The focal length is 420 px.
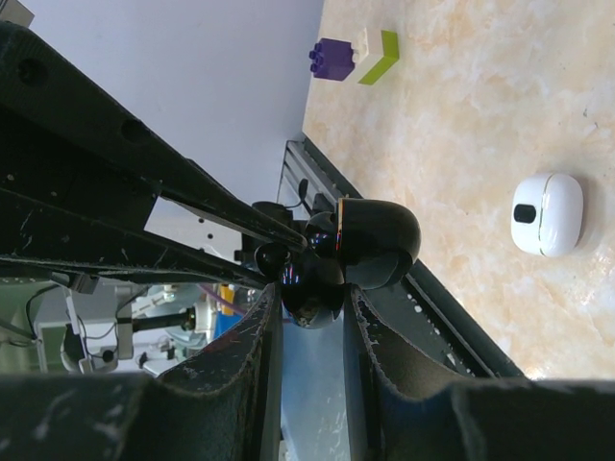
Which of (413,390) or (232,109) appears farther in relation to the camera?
(232,109)

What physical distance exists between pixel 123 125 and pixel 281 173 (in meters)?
0.72

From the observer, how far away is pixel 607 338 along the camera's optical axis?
0.23 meters

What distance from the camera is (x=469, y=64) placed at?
1.142ft

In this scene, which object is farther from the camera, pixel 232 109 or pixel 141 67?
pixel 232 109

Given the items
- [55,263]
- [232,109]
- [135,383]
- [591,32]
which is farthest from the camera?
[232,109]

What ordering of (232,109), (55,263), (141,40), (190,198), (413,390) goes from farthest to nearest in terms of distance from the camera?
(232,109) → (141,40) → (190,198) → (55,263) → (413,390)

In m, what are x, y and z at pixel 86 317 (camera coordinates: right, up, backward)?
(-0.431, -0.171, -0.831)

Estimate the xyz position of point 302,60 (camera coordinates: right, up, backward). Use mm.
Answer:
(-8, 308, -753)

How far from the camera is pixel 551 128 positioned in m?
0.27

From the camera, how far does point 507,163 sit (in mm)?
308

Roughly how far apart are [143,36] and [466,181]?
0.57 m

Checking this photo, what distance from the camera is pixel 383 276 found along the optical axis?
5.71 inches

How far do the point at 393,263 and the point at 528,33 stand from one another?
0.25 m

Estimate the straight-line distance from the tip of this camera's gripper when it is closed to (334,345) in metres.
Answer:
0.48

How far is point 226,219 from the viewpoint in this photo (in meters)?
0.16

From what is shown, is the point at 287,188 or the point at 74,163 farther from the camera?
the point at 287,188

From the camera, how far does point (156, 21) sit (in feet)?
2.17

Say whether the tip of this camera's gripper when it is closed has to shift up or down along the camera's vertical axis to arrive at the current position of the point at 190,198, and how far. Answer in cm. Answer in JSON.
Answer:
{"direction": "up", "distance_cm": 3.3}

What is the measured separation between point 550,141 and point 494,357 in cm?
17.1

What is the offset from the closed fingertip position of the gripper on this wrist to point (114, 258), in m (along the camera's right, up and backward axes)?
(-0.068, 0.012, 0.006)

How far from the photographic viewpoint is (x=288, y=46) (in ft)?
2.41

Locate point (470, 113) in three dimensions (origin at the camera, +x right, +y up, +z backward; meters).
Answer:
(0.139, 0.099, -0.346)

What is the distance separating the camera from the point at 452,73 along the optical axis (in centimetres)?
36.9

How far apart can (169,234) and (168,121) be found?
13.54 inches

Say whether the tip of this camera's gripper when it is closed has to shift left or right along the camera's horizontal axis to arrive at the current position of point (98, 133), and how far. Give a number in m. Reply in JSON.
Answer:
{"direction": "left", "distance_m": 0.070}

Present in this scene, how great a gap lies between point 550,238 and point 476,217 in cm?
9.4
